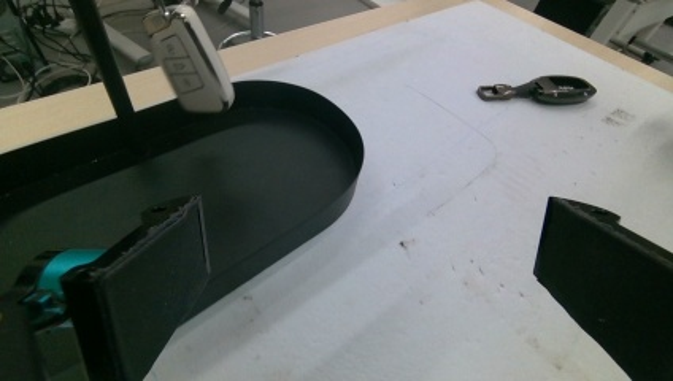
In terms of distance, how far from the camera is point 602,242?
7.2cm

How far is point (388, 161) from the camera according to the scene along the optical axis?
30.7 centimetres

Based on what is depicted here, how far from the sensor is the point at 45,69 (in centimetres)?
123.9

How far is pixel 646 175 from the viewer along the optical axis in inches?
13.73

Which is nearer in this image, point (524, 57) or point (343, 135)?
point (343, 135)

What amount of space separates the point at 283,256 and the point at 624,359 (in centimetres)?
18.7

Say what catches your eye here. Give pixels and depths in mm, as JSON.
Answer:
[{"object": "black oval tray", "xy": [349, 162], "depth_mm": 292}, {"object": "white key fob", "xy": [189, 61], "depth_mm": 205}, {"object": "dark key fob", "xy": [549, 89], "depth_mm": 398}]

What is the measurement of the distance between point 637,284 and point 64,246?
0.272 meters

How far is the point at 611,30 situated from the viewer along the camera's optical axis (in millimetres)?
1626

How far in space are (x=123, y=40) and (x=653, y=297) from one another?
5.530 feet

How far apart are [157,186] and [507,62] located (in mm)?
457

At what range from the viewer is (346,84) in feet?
1.235

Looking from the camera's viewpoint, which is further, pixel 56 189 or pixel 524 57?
pixel 524 57

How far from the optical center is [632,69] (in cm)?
53.9

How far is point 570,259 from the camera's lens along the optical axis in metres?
0.082

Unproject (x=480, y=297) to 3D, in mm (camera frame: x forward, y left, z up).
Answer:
(233, -99, -74)

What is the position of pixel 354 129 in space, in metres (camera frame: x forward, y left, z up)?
(0.284, -0.016, 0.049)

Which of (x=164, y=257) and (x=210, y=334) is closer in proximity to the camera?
(x=164, y=257)
